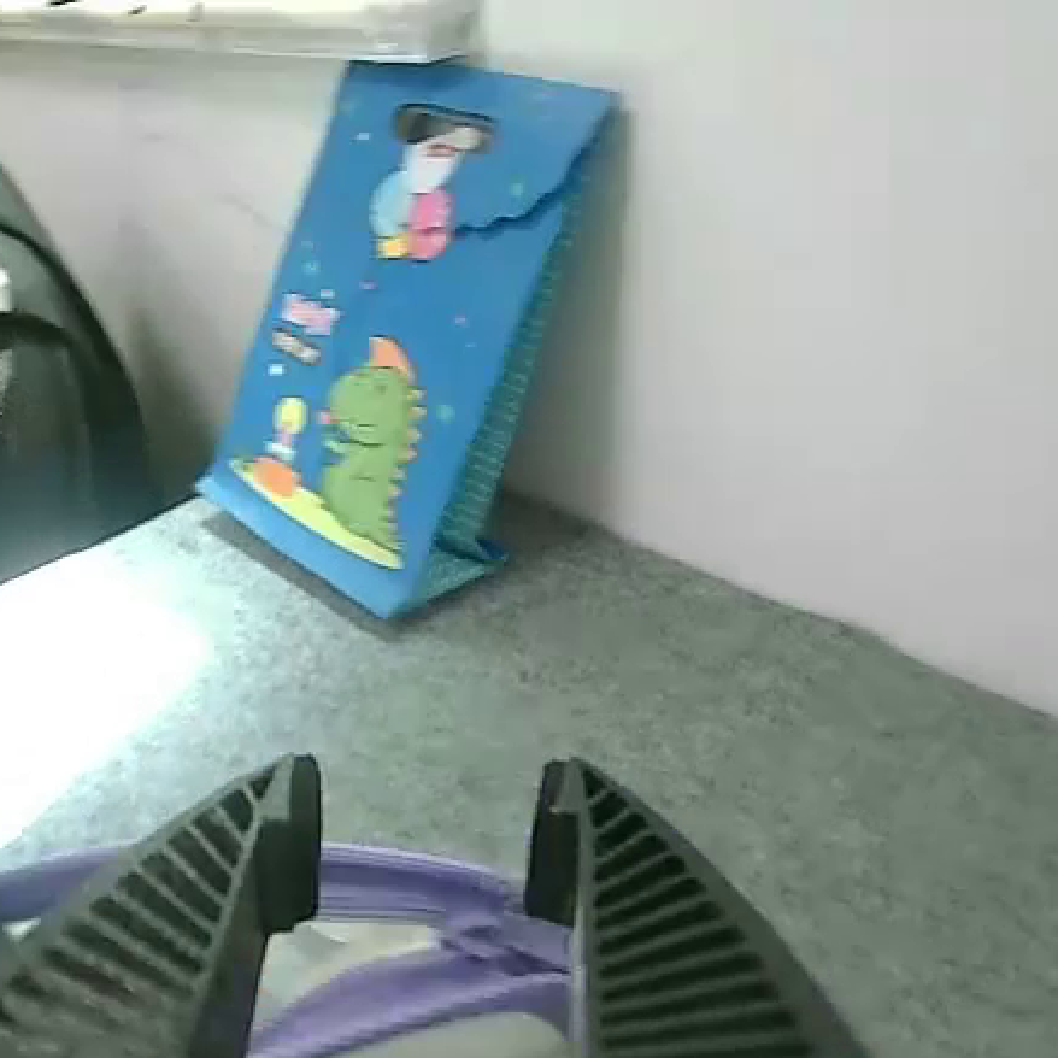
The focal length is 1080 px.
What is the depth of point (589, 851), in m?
0.108
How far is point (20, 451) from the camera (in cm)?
76.4
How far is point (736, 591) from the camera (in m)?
0.536
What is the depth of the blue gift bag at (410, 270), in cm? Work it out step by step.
Real size ~ 27.1 cm
Edge pixels: (334, 583), (461, 66)
Size in pixels = sqrt((461 - 334)**2 + (583 - 66)**2) = 532 px
Depth = focal length * real size / size in pixels = 1080 * 27.1 / 532 = 55.0 cm
